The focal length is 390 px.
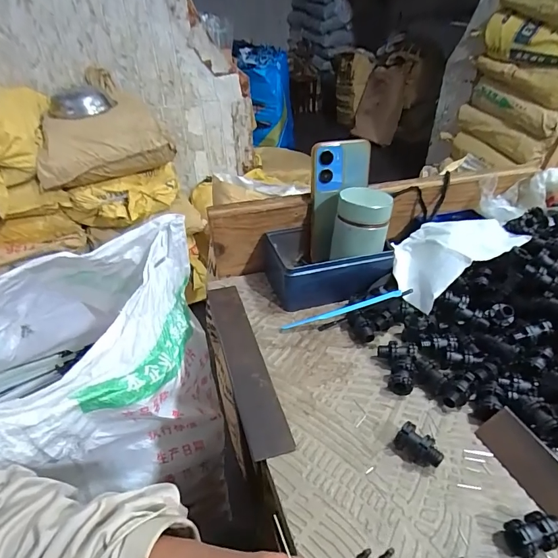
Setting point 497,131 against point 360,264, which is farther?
point 497,131

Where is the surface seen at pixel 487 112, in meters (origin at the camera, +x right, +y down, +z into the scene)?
(1.182, -0.943, 2.171)

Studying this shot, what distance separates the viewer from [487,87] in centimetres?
206.9

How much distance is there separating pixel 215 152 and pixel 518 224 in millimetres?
2010

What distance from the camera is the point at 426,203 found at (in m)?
0.56

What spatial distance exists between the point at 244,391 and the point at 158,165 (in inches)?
54.95

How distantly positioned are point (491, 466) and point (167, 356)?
0.37 m

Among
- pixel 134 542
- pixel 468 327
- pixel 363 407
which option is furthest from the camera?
pixel 468 327

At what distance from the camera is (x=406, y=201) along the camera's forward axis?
1.801 feet

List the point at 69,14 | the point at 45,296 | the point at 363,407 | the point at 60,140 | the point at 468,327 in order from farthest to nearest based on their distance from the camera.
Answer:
the point at 69,14 > the point at 60,140 > the point at 45,296 > the point at 468,327 > the point at 363,407

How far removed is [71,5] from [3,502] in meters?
2.22

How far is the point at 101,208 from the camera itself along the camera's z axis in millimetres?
1424

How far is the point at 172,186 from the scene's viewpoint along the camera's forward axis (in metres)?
1.70

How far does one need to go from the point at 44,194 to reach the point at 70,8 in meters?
0.99

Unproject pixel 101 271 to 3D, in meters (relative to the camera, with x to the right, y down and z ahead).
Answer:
(-0.264, -0.010, 0.594)

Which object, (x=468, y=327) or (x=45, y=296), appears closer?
(x=468, y=327)

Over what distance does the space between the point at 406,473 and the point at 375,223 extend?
0.878ft

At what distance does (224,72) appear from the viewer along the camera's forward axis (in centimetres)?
205.2

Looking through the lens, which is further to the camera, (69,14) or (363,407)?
(69,14)

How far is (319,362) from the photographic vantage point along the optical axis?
0.40 m

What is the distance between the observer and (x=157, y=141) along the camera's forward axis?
152.2 cm

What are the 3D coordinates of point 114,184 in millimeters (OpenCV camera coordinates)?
(-614, -353, 1502)

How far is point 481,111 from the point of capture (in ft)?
7.10
